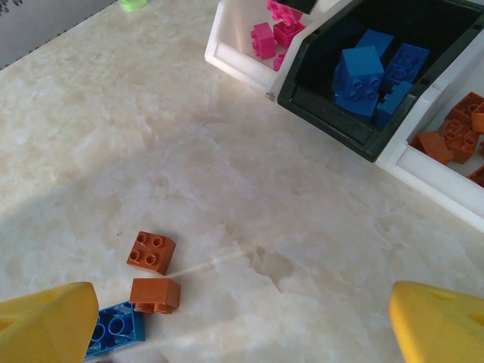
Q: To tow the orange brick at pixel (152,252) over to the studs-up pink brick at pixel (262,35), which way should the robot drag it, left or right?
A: right
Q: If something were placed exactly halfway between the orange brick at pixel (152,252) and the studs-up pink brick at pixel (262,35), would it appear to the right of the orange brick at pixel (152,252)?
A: yes
